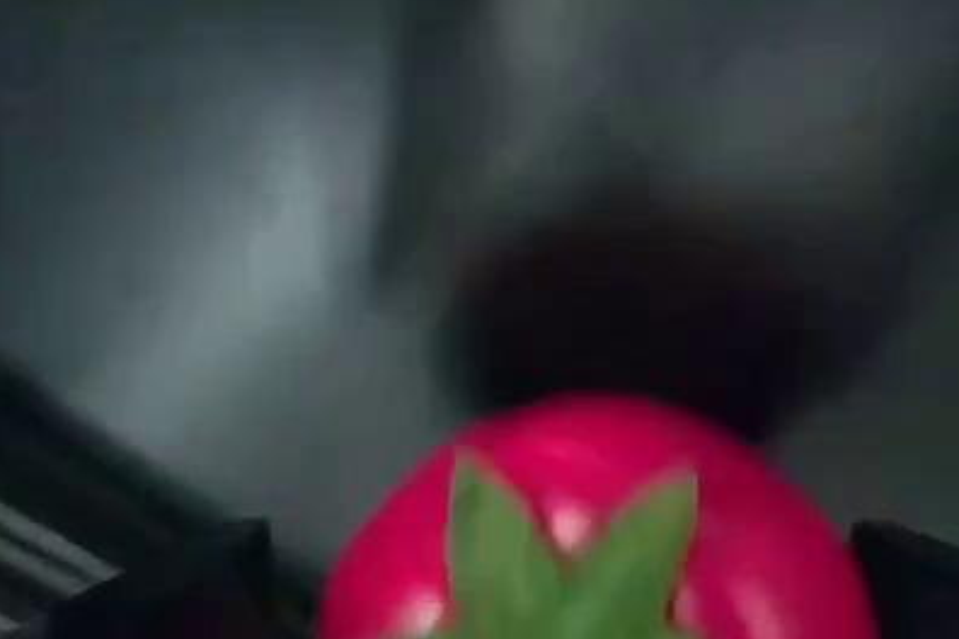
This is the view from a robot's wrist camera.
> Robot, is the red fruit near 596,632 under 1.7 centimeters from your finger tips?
no
